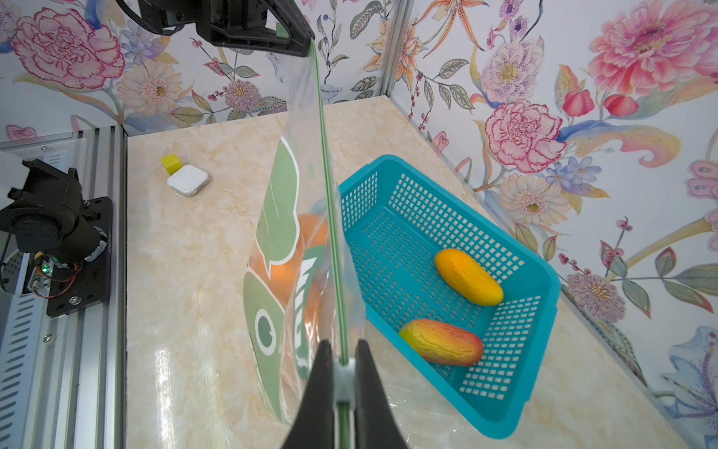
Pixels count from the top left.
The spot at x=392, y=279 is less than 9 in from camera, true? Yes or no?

No

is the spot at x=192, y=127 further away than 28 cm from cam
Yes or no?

Yes

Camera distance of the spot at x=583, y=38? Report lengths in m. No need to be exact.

The camera is 0.38 m from the spot at x=583, y=38.

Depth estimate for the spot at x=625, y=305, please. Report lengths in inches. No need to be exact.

I'd say 17 in.

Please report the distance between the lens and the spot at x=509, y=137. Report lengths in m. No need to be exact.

Approximately 0.52 m.

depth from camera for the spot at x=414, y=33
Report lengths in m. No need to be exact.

Depth: 0.68 m.

